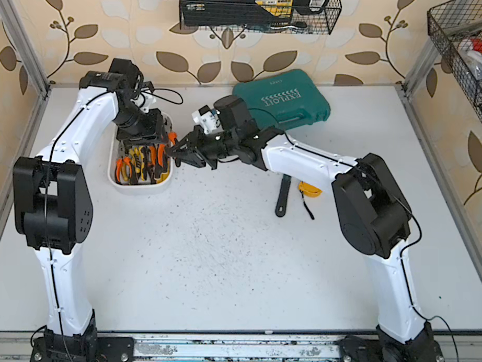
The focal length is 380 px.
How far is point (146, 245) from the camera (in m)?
0.91
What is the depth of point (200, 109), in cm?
92.4
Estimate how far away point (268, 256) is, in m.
0.89
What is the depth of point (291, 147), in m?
0.69
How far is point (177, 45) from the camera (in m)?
1.14
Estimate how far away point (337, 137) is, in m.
1.10
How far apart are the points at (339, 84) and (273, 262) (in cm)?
64.7
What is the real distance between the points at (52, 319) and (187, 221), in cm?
38.8
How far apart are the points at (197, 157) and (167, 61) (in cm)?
45.2
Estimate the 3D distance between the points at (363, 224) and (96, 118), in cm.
43.3
